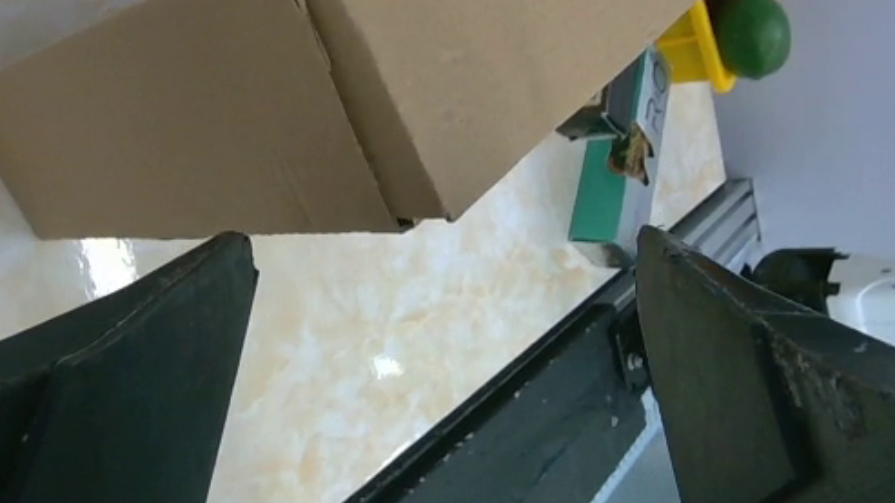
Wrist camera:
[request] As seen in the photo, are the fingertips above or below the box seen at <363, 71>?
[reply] below
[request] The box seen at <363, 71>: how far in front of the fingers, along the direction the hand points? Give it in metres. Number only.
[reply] 0.017
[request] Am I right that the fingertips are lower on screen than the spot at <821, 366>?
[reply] no
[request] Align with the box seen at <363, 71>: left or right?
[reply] left
